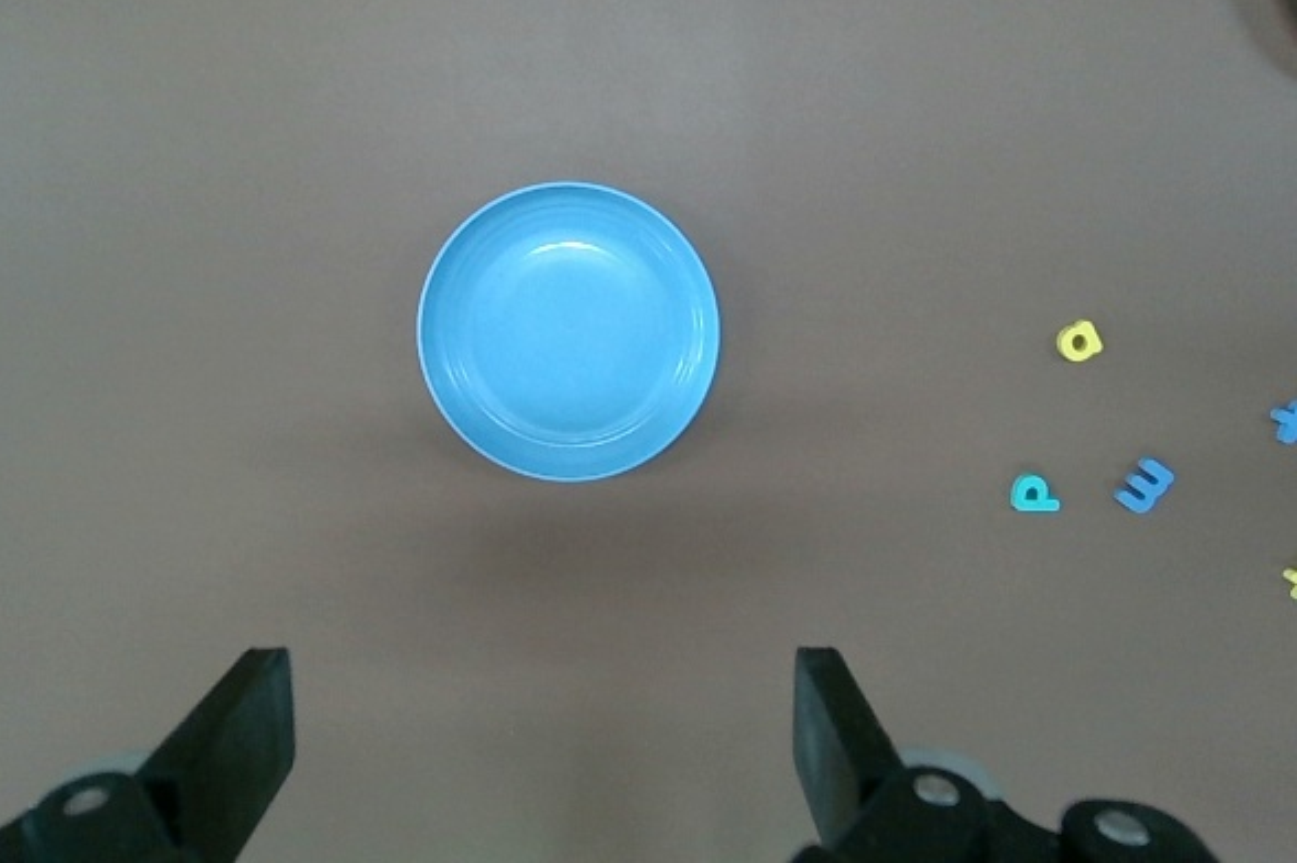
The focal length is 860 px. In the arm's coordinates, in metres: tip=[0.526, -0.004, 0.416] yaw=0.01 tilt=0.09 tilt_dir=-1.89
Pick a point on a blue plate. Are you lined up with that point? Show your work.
Blue plate: pixel (569, 331)
Where the gripper would land: (602, 329)
Offset right in the image ≈ -0.022 m
Offset up in the image ≈ -0.002 m
Image right, in the arm's axes = (cos(yaw), sin(yaw)) = (cos(0.01), sin(0.01)) = (1.000, 0.010)
Image up, in the arm's axes = (-sin(yaw), cos(yaw)) = (-0.010, 1.000)
Move = offset right × image right + offset up × image up = -0.022 × (1.000, 0.010) + (-0.002) × (-0.010, 1.000) = (-0.022, -0.002) m
New position = tip + move = (0.526, -0.004) + (-0.022, -0.002) = (0.504, -0.006) m
Length of the move = √((-0.022)² + (-0.002)²) = 0.022 m
Lined up (within 0.02 m)? 0.022 ≥ 0.02, so no
